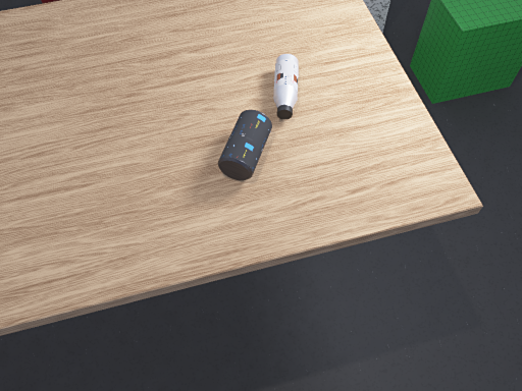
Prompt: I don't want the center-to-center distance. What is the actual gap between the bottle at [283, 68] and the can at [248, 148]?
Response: 3 cm.

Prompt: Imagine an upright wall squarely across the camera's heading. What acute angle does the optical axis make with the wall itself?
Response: 31 degrees.

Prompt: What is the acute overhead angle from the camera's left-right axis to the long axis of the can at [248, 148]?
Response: 71 degrees.

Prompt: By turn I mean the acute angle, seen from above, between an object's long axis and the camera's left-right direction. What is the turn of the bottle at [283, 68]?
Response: 87 degrees.

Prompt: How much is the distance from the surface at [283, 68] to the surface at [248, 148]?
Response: 22 cm.

